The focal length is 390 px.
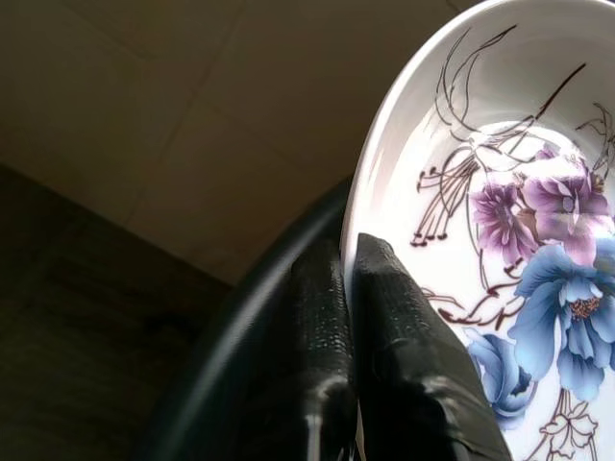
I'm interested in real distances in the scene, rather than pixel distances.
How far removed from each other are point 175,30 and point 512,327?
0.373 metres

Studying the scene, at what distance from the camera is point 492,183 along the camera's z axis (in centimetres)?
13.8

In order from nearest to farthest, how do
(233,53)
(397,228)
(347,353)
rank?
(347,353) < (397,228) < (233,53)

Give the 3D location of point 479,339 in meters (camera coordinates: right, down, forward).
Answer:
(0.056, 0.037, 0.127)

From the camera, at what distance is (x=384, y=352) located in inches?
2.45

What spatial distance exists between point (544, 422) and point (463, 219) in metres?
0.076

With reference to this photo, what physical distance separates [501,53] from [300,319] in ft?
0.374

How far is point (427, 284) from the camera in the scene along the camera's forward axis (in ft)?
0.396

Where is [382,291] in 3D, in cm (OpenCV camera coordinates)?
(1.3, 1.2, 6.9)

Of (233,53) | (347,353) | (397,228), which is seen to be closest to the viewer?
(347,353)

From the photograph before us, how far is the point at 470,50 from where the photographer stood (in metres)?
0.116

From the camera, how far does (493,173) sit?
13.8 cm

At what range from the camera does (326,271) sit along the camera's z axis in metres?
0.073

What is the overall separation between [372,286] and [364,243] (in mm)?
15

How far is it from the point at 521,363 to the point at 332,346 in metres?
0.105

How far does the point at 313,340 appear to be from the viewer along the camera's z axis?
0.198 ft

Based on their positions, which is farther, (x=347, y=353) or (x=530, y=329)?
(x=530, y=329)

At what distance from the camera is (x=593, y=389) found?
14.2cm

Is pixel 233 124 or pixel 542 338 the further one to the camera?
pixel 233 124

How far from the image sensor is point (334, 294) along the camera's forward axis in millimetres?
68

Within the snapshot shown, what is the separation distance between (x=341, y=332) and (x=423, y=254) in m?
0.067

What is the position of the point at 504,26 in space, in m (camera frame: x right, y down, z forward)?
(0.059, -0.060, 0.117)
